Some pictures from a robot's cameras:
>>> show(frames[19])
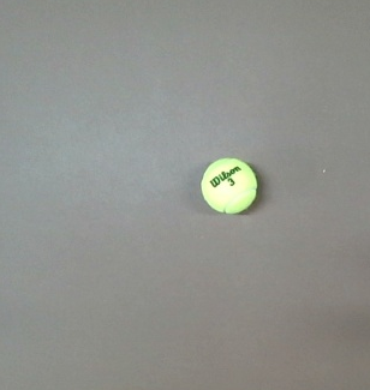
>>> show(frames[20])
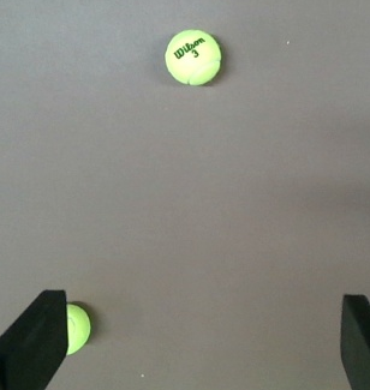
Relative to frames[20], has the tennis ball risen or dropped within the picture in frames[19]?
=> dropped
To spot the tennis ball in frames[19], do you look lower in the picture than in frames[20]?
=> yes
